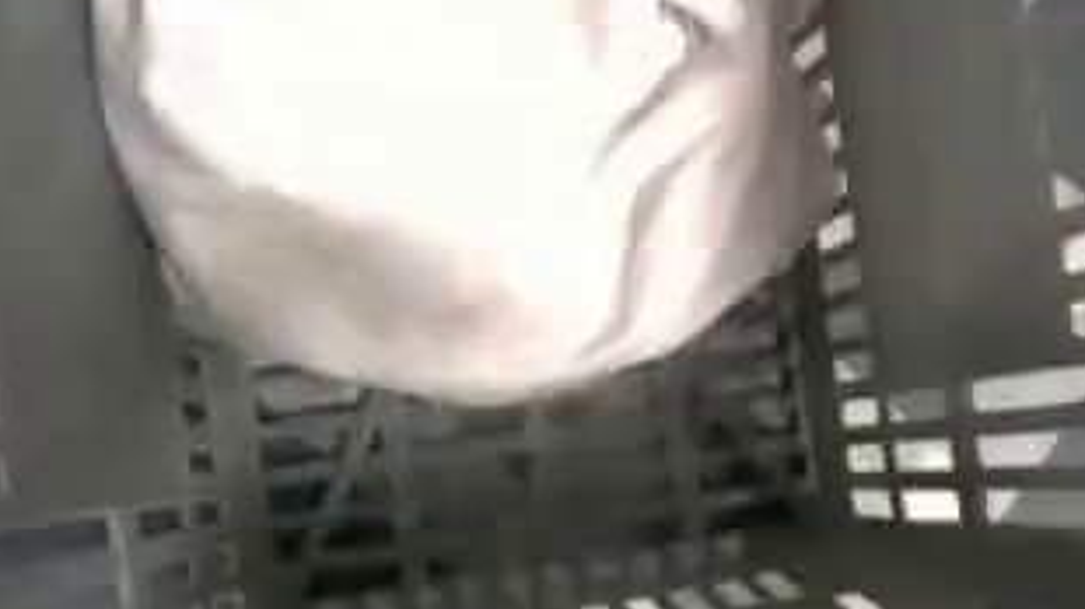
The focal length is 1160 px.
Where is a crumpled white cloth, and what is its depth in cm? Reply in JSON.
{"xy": [463, 43], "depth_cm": 35.6}
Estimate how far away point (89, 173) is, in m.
0.33
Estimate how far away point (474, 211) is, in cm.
36.0
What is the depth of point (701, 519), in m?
0.44
